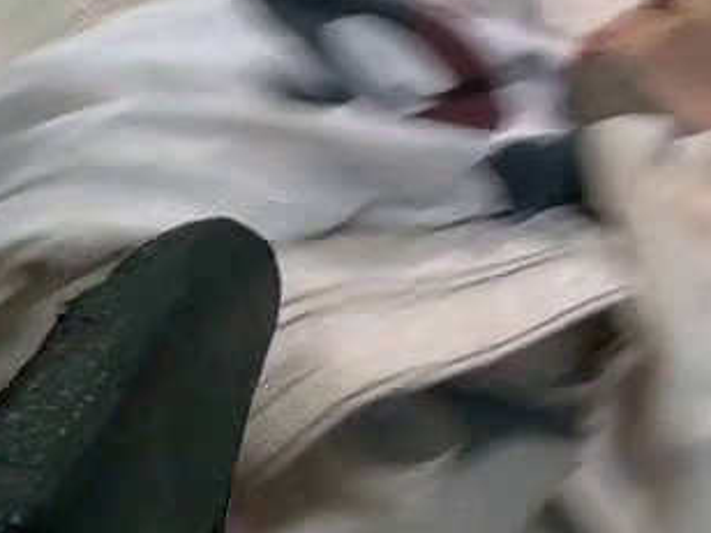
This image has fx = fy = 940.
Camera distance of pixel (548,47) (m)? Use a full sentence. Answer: From the lens, pixel (548,47) is about 0.333 metres away.
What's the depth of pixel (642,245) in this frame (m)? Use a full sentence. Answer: The z-distance from the camera to pixel (642,245) is 0.254 metres.
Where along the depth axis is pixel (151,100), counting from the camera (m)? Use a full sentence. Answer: In camera coordinates, pixel (151,100) has a depth of 0.262 metres.
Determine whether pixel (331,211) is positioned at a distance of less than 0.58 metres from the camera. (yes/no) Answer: yes
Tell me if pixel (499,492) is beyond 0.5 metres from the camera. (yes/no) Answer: no
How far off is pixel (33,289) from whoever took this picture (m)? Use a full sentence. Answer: The depth of pixel (33,289) is 0.262 metres.
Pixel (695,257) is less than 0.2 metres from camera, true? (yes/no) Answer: no
